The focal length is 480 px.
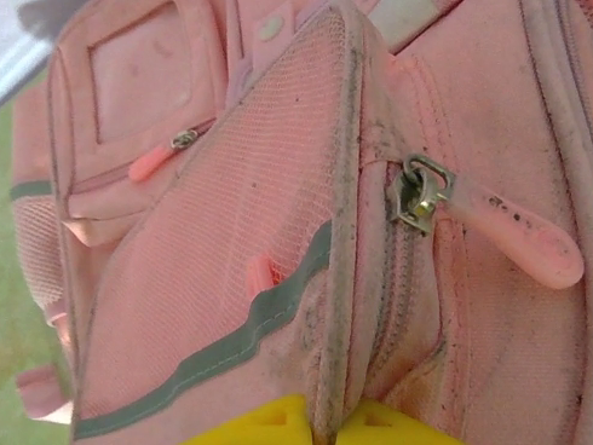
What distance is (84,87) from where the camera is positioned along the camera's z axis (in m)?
0.299

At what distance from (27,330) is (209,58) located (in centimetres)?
26.5

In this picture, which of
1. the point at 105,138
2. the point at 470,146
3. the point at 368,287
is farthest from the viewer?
the point at 105,138

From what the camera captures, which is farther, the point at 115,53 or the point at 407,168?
the point at 115,53

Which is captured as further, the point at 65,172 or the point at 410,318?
the point at 65,172

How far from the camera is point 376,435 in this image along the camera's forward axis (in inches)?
2.81

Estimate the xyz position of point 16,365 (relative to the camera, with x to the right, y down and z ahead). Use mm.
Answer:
(-221, 114, 378)

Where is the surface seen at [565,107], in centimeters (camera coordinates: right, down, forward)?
(6.4, -2.7, 11.1)

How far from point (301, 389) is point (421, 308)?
2.7 cm

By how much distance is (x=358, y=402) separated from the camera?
0.084 meters

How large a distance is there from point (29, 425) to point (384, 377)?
0.376m

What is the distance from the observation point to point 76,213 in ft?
0.929

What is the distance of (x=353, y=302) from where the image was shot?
0.079 m

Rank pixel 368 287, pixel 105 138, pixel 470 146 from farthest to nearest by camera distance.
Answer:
pixel 105 138 → pixel 470 146 → pixel 368 287

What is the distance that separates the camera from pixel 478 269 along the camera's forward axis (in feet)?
0.335

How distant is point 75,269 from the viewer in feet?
0.935

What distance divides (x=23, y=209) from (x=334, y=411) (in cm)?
29.6

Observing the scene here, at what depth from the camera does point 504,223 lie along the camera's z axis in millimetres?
92

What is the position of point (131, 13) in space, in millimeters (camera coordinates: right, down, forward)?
(-99, -126, 296)

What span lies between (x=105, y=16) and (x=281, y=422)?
29.8cm

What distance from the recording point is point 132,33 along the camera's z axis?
0.972 ft

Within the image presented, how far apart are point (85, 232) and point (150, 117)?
0.255 feet

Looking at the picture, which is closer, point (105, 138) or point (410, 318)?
point (410, 318)
